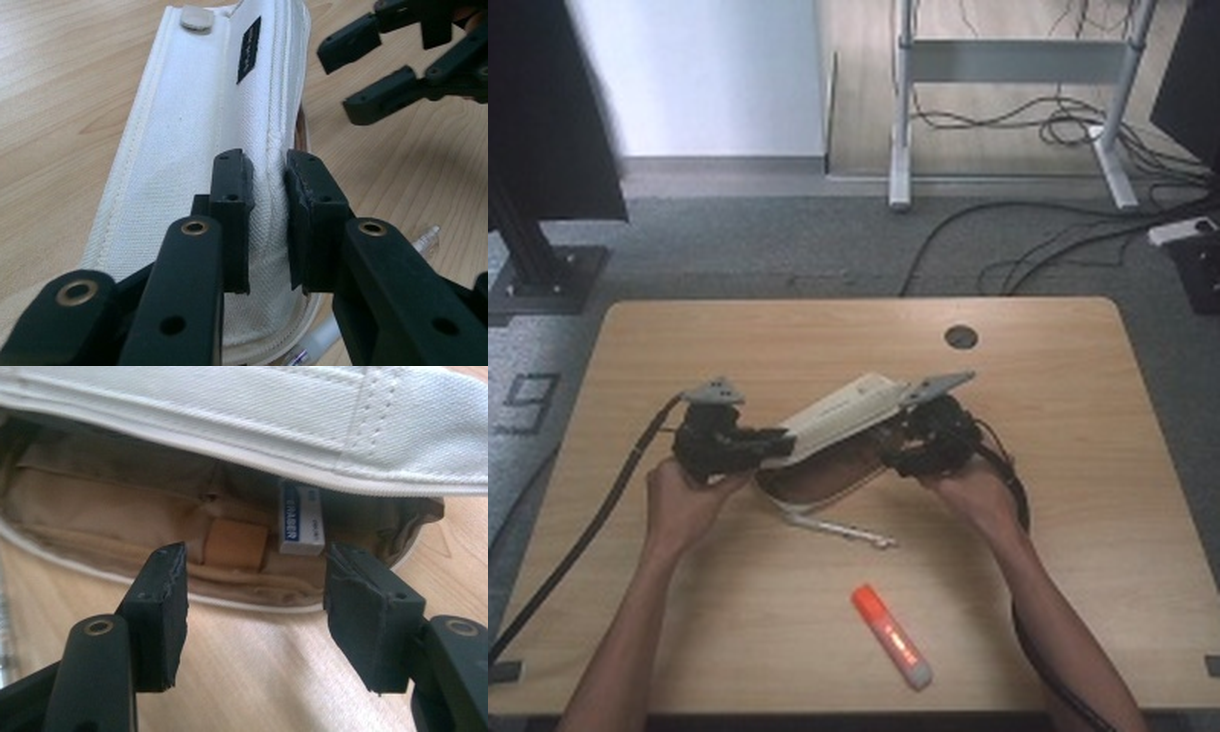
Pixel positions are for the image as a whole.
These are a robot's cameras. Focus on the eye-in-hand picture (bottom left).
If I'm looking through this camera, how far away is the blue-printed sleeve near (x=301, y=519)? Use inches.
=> 6.3 in
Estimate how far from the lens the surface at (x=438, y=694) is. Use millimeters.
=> 66 mm
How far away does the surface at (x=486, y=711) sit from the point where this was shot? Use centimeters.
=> 5.0 cm
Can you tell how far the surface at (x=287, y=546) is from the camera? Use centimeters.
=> 15.7 cm
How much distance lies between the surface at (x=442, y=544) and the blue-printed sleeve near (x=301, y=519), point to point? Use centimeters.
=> 7.2 cm
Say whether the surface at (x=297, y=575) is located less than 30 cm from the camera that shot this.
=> Yes
